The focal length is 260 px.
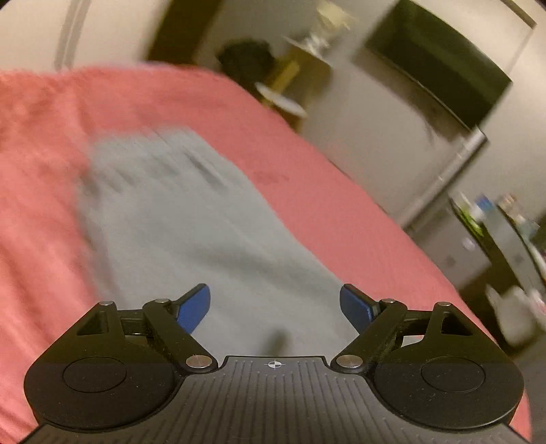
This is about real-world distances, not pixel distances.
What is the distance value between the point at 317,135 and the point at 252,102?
1498 millimetres

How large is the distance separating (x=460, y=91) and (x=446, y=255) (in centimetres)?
109.1

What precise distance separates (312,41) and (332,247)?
1588 millimetres

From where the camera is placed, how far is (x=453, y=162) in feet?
4.11

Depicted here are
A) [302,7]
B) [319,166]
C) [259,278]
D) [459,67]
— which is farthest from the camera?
[302,7]

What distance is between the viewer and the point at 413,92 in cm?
143.7

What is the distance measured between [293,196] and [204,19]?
2671mm

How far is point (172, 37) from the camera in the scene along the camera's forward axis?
2102 millimetres

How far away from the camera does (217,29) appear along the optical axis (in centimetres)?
196.9

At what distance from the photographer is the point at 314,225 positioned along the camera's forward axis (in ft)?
1.28

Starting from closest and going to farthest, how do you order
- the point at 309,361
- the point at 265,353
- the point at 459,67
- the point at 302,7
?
the point at 309,361 < the point at 265,353 < the point at 459,67 < the point at 302,7

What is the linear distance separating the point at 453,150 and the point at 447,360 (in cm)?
193.7

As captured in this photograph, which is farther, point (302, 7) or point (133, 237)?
point (302, 7)

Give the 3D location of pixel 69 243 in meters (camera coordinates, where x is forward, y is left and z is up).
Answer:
(0.176, 0.182, -0.017)

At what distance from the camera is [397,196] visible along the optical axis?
5.805ft

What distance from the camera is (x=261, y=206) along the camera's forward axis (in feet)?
0.95

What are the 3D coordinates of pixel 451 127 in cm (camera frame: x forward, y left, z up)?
(137.9, -126.7, 67.8)

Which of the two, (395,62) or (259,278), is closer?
(259,278)

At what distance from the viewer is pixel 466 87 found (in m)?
1.14

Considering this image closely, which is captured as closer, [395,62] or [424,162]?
[395,62]

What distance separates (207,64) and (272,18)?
83.9cm

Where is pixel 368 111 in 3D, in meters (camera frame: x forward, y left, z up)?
(1.678, -0.719, 0.833)

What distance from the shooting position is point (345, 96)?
1718 millimetres
